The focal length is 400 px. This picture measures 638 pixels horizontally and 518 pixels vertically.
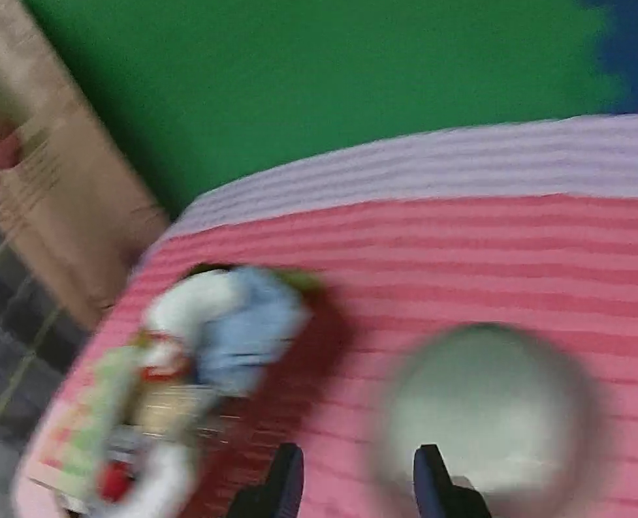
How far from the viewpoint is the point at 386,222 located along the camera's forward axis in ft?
1.179

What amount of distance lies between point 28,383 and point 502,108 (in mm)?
1032

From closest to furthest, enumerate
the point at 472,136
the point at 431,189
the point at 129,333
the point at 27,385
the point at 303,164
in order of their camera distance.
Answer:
the point at 431,189 < the point at 472,136 < the point at 129,333 < the point at 303,164 < the point at 27,385

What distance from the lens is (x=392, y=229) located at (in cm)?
34.7

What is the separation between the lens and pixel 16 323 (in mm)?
728

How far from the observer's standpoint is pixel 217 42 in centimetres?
49.7

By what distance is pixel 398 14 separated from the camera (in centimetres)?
37.5

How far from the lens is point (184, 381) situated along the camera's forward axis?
0.856 feet

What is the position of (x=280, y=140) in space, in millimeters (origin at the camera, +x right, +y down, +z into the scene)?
(-59, -179, 581)

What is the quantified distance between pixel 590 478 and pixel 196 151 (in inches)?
27.84

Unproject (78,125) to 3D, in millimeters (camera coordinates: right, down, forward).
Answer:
(-427, -261, 600)

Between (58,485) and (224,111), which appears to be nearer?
(58,485)

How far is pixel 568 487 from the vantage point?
12.0cm

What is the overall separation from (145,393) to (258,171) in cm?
45.1

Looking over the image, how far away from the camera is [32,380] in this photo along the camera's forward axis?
0.731 meters

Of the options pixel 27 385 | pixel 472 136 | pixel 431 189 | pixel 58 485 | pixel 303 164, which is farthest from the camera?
pixel 27 385

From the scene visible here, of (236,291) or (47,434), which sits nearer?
(236,291)

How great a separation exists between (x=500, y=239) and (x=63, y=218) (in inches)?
26.23

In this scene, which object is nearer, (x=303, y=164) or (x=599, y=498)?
(x=599, y=498)

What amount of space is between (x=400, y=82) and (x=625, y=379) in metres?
0.391

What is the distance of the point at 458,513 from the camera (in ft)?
0.230

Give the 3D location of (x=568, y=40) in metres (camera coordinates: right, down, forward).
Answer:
(0.234, -0.238, 0.303)
